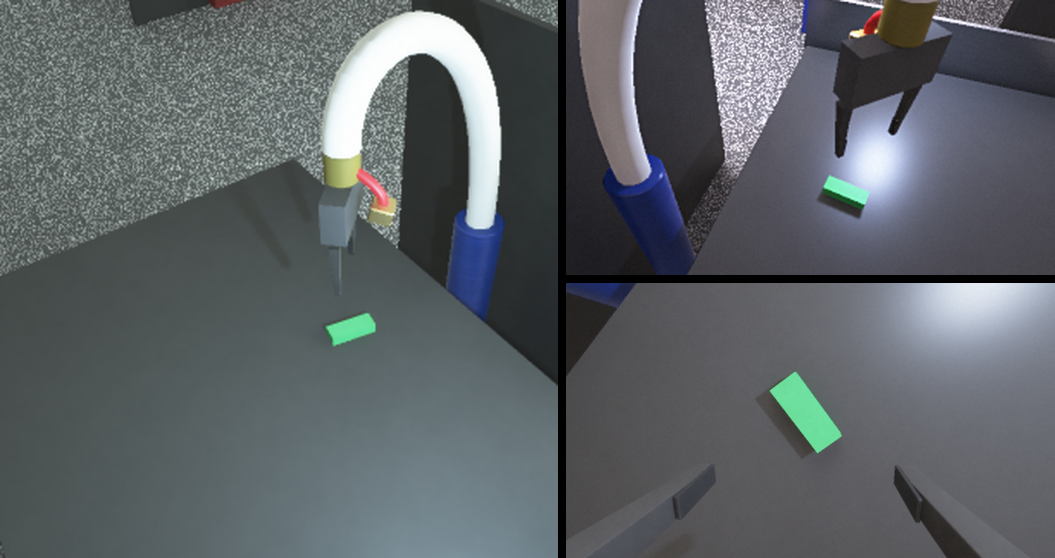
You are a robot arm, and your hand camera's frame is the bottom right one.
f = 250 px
Please determine whether point column 579, row 520 is closer to the camera than the block at column 806, row 412. (yes/no) -> No
Based on this photo, what's the distance between the block at column 806, row 412 and point column 579, row 520, in centimeters? No need to be exact. Just the number. -> 27
How far does point column 1028, row 485 lie from the point of view of this shot, in centimeters? No need to be exact. Just the number. -> 27
